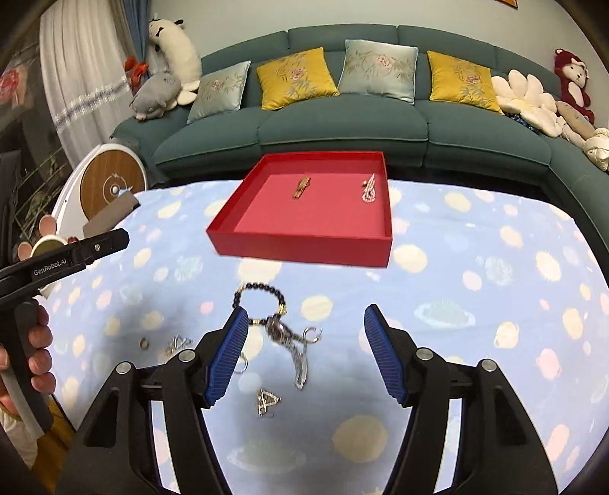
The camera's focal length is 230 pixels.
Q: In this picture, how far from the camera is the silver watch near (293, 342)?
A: approx. 22.4 centimetres
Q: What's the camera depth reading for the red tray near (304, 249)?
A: approx. 28.0 centimetres
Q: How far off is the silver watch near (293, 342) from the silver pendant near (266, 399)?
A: approx. 6.6 centimetres
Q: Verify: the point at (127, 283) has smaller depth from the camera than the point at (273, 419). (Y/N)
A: N
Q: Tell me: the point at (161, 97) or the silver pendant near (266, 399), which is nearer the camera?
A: the silver pendant near (266, 399)
